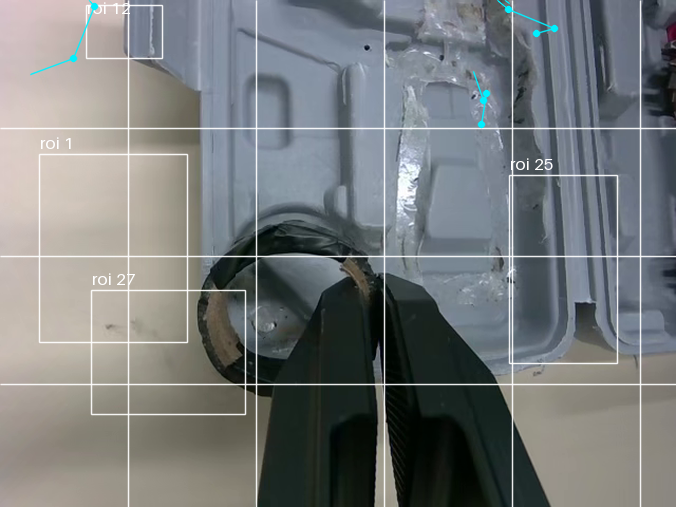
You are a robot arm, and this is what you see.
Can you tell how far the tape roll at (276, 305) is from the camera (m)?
~0.120 meters
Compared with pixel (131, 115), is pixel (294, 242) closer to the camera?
yes
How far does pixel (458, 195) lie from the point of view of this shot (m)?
~0.142 meters
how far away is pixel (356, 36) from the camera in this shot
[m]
~0.134 meters
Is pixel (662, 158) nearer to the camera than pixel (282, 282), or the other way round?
pixel (282, 282)
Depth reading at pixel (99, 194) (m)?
~0.123 meters
